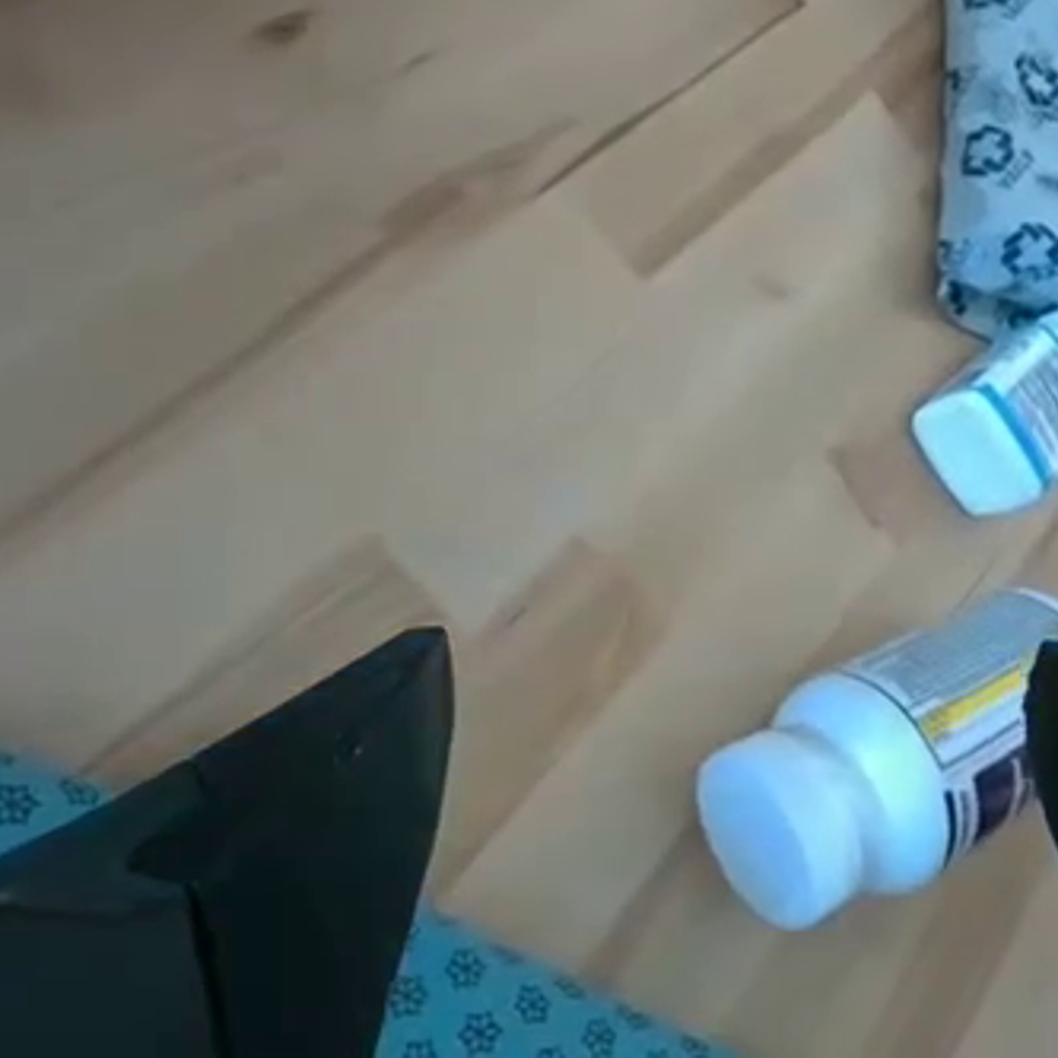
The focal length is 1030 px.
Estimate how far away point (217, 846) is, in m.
0.062
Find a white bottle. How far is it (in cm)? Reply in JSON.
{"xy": [846, 802], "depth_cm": 28.0}
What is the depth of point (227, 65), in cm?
29.8
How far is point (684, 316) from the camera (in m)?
0.355
